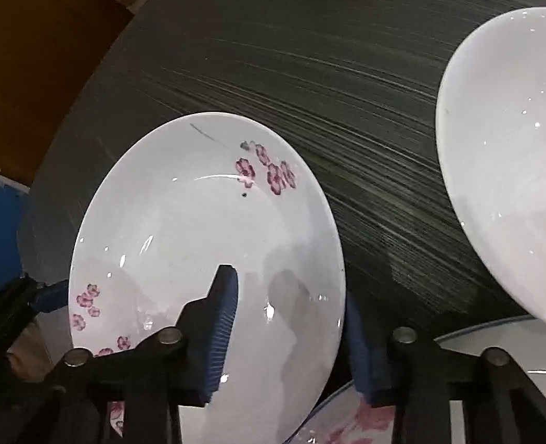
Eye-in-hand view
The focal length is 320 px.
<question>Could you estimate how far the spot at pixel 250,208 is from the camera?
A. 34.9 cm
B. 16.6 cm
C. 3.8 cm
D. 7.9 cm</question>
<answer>B</answer>
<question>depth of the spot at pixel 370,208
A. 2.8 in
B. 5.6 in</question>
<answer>B</answer>
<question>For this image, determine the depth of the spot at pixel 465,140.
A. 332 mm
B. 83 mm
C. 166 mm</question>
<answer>B</answer>
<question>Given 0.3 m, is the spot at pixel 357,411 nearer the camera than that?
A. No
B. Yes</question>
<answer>B</answer>
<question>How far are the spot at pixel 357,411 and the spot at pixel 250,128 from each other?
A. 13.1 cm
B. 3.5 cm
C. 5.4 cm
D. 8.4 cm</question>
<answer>A</answer>
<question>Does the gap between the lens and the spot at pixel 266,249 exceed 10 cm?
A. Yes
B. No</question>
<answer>A</answer>
